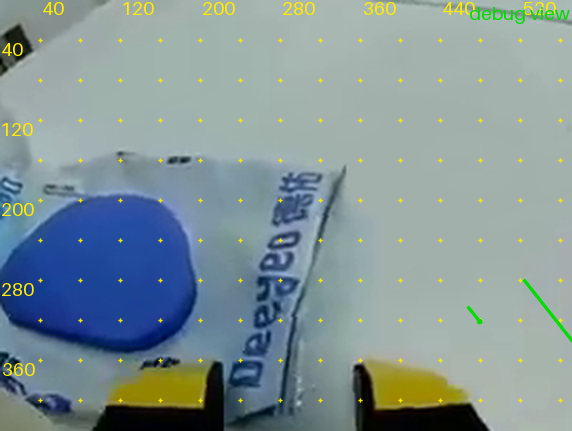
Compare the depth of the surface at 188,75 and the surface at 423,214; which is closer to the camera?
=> surface at 423,214
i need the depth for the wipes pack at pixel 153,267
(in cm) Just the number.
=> 16.6
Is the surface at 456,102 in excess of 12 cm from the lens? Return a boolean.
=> true
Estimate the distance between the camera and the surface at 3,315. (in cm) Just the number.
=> 17.8
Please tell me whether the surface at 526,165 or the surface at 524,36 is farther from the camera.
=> surface at 524,36
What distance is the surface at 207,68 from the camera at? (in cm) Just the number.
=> 30.4
